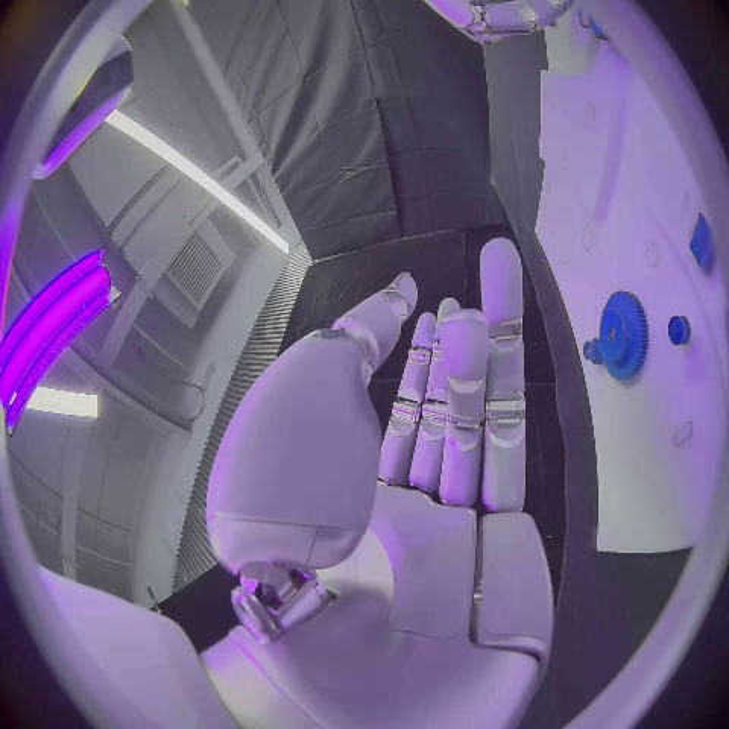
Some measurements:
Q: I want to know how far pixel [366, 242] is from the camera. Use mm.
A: 1320
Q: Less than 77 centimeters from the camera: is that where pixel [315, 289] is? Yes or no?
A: No.
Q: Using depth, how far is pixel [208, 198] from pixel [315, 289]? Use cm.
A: 120.2
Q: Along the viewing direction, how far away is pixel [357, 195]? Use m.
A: 1.094
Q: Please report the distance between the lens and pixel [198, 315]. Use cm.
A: 153.2
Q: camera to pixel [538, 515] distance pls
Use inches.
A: 16.9
